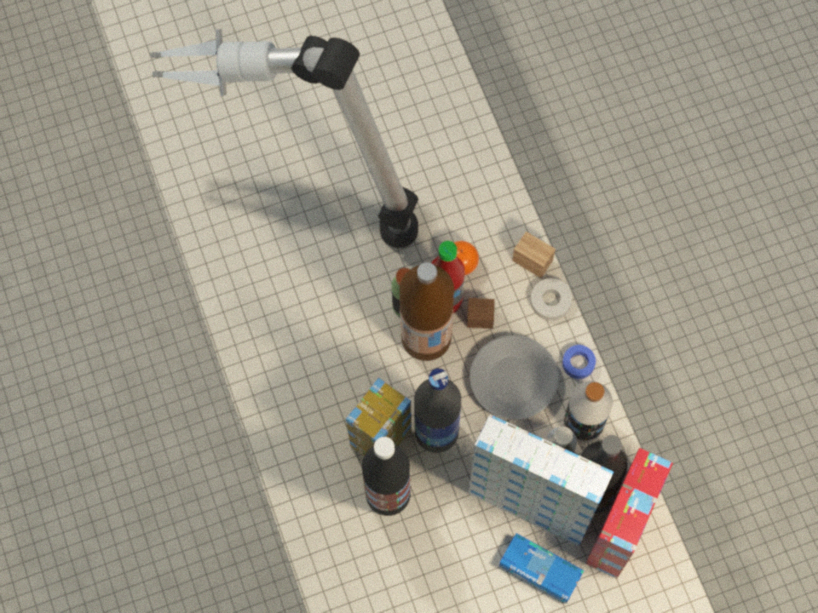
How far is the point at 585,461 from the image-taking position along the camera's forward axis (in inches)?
91.69

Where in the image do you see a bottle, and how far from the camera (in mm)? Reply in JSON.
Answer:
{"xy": [426, 312], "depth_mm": 2491}

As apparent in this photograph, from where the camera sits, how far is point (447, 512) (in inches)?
103.16

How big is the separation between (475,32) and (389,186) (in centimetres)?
116.9

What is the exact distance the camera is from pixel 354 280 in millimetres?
2767

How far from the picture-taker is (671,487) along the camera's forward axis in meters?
3.281

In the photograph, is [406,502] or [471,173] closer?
[406,502]

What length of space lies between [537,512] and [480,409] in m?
0.237

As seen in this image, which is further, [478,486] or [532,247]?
[532,247]

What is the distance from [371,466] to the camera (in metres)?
2.424

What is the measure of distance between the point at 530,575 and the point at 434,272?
527 mm

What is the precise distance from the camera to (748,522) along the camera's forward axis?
3254 mm

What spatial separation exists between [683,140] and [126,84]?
1.325 meters

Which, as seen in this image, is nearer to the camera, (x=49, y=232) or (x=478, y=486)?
(x=478, y=486)

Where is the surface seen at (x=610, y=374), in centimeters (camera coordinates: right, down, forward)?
(43.4, 14.6, 336.9)

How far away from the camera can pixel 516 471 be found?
92.94 inches

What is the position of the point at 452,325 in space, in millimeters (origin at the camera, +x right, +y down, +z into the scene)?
(73, 32, 2648)

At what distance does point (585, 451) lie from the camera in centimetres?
245.2
